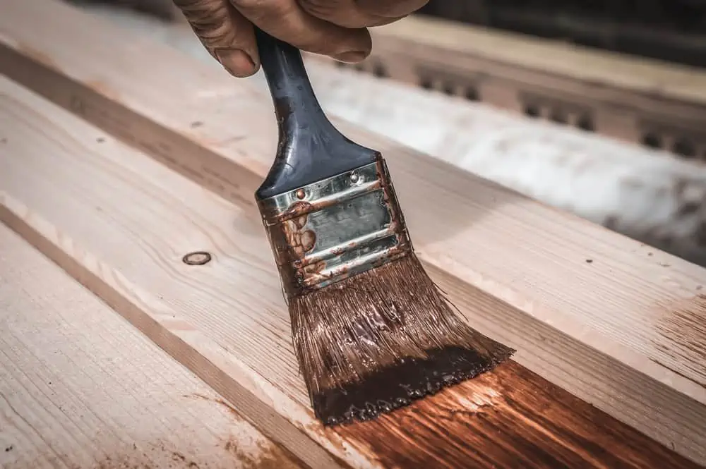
Q: What gripper opening do I need for the paintbrush (inches)?
A: 2.3 inches.
Q: the metal ferrule, width
In inches, please.
A: 2.3 inches.
Q: What would a ruler say the stain-coated bristle at (385, 342) is, lengthwise (inches)?
A: 3.7 inches.
Q: distance the metal ferrule at (334, 228) and the black brush handle at (301, 125)
In inches, please.
A: 1.9 inches.
